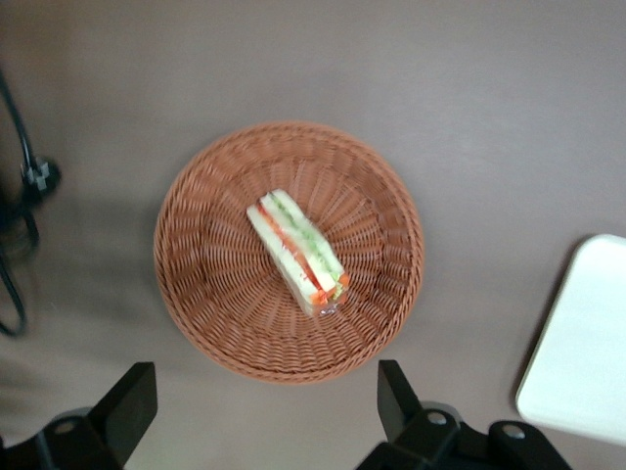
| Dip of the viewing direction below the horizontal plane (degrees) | 79° |
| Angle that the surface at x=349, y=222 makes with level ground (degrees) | 9° |
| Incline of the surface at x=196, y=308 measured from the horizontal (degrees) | 59° |
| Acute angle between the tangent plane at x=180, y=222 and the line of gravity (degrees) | 29° |
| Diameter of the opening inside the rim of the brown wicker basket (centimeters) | 27 centimeters |
